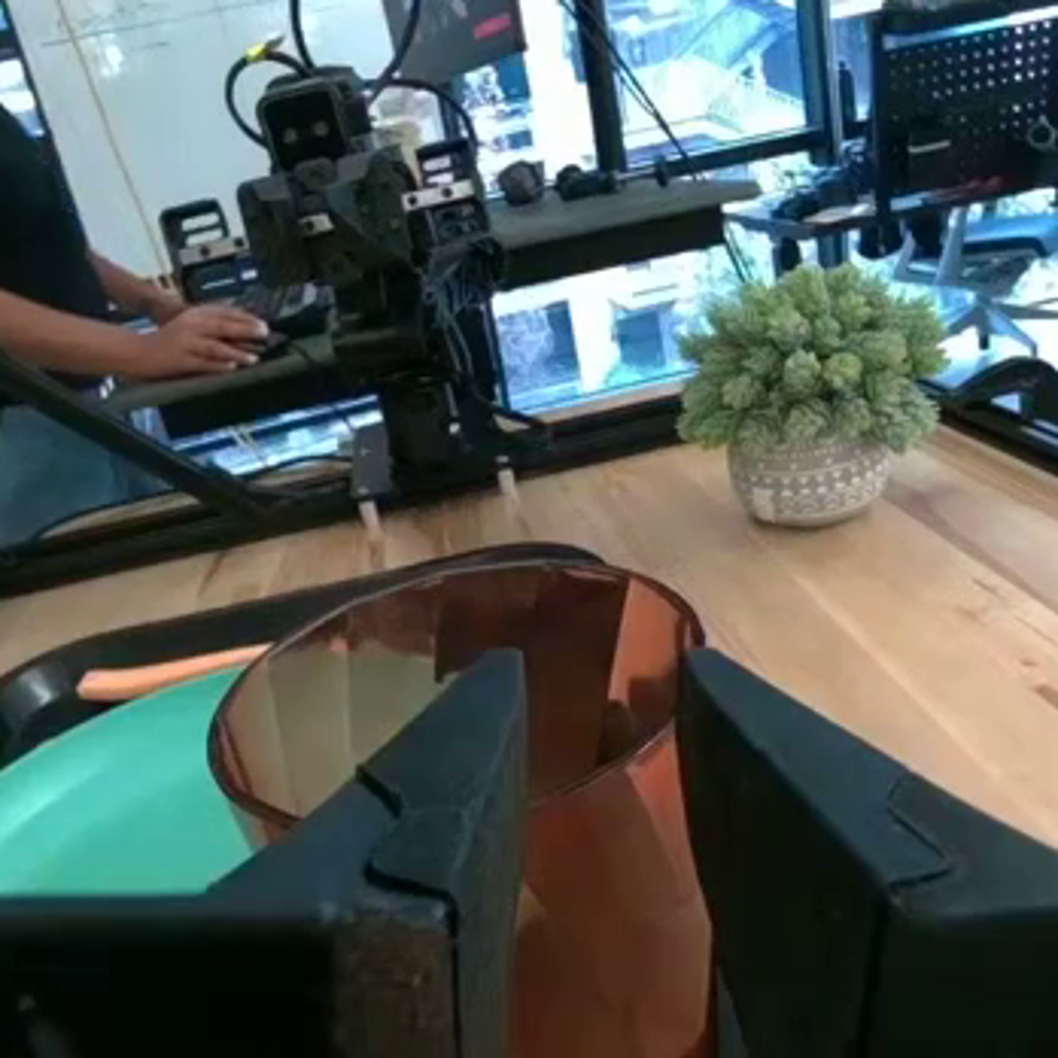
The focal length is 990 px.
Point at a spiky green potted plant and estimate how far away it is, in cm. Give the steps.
Location: (813, 351)
Edges: (730, 480), (885, 285)
Apparent span = √((885 - 730)² + (480 - 285)²) = 249 px
Real span ≈ 14.0 cm
Distance from the camera = focal length × real span / apparent span = 990 × 14.0 / 249 = 55.7 cm
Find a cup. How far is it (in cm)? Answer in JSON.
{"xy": [609, 943], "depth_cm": 14.4}
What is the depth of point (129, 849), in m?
0.409
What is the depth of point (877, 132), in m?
2.198
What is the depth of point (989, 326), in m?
3.402
